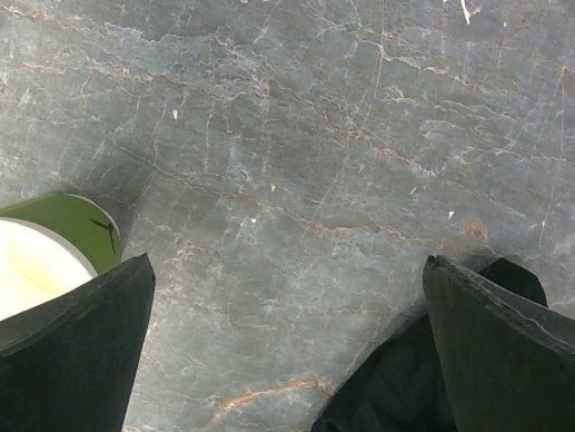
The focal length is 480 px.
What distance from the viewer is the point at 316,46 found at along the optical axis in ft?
0.929

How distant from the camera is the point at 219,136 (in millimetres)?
288

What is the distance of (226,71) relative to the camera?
279 mm

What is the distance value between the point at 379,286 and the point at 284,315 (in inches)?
2.70

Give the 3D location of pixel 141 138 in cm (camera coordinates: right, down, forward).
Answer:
(-8.5, -4.5, 28.1)

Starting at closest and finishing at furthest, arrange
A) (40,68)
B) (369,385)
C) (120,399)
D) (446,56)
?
(120,399)
(40,68)
(446,56)
(369,385)

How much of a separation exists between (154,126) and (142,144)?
0.041 ft

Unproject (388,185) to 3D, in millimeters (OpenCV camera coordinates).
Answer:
(66, -20, 313)

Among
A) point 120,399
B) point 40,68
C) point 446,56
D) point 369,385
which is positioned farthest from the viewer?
point 369,385

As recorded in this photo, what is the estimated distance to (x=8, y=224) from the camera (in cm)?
17.7

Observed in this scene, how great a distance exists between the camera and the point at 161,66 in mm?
273

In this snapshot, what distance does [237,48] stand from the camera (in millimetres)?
276

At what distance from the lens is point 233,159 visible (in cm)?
29.3

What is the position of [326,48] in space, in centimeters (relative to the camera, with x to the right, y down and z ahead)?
(2.3, -10.0, 28.4)

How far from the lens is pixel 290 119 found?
292 mm

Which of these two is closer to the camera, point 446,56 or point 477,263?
point 446,56

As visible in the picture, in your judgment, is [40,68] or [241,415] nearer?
[40,68]

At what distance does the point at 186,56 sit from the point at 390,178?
0.147 metres

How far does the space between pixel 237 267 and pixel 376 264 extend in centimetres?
9.4

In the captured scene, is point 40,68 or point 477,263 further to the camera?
point 477,263

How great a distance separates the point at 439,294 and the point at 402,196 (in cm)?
18.9

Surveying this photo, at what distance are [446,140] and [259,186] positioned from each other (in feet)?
0.411

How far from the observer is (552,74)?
311 mm
